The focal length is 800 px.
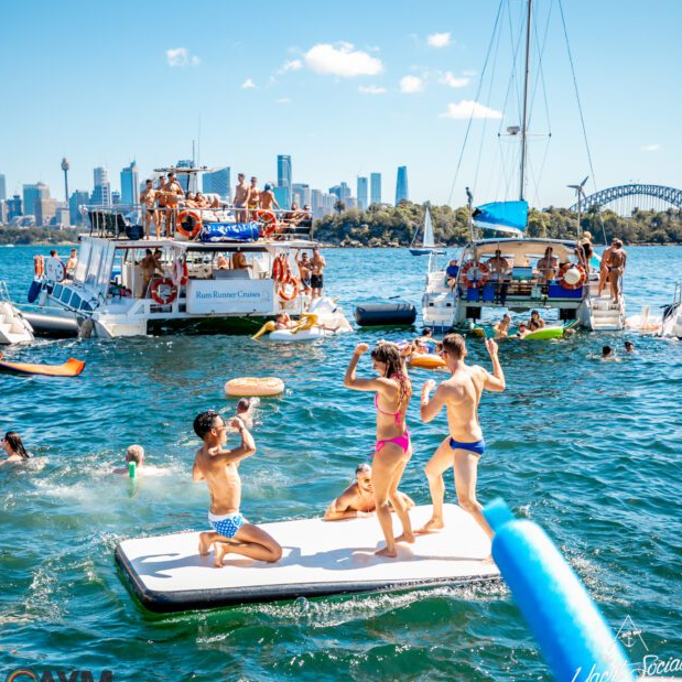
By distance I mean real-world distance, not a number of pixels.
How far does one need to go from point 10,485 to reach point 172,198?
604 inches

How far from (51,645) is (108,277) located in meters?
19.2

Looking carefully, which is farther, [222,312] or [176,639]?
[222,312]

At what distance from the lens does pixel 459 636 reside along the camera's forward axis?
276 inches

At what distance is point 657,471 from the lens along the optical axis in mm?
11549

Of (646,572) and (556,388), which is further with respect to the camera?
(556,388)

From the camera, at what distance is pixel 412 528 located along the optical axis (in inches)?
335

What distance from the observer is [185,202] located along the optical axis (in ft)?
84.2

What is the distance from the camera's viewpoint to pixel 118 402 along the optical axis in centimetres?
1615

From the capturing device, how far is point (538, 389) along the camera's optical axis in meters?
17.2

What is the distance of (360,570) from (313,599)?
533mm

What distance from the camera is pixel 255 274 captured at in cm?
2836

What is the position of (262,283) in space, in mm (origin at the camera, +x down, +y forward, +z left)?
(-1743, 24378, 2378)

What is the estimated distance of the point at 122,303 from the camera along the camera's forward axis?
24784 millimetres

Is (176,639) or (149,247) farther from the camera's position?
(149,247)

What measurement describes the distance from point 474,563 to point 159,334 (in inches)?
720

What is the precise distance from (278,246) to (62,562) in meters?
16.6

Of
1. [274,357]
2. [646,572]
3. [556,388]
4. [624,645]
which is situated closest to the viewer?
[624,645]

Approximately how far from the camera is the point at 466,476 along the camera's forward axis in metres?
7.53

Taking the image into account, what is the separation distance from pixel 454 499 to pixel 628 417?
586 cm

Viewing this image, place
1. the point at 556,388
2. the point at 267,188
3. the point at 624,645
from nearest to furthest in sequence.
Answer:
the point at 624,645 → the point at 556,388 → the point at 267,188

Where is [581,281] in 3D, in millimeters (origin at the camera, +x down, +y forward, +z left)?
(-1791, 24068, -7228)

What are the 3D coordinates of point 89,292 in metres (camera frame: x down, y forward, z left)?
(-1.58, 26.10, 8.17)
